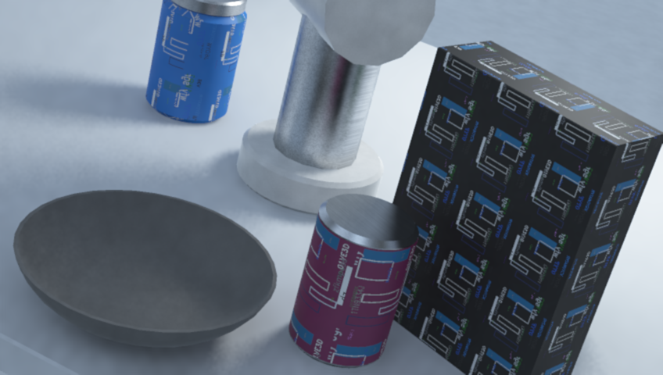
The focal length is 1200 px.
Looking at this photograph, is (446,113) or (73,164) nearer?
(446,113)

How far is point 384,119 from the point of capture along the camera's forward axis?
4.312 feet

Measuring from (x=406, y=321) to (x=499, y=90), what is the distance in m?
0.209

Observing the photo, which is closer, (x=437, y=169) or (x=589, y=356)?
(x=437, y=169)

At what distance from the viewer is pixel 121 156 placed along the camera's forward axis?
1092 millimetres

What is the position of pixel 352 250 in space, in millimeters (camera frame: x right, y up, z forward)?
(14, -44, 831)

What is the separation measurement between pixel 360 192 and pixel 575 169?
310 millimetres

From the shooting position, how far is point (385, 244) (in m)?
0.830

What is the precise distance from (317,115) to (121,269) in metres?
0.242

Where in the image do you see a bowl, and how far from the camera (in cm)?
[144, 267], 92.8 cm

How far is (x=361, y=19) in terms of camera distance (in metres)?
1.001

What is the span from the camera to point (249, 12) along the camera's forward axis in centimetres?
152.2

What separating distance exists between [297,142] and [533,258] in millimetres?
306

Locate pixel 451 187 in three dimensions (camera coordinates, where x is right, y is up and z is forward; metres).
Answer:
(0.089, 0.000, 0.887)

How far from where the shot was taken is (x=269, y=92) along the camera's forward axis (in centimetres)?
130.5

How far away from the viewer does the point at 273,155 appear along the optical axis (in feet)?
3.565

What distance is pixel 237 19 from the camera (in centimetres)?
115.5
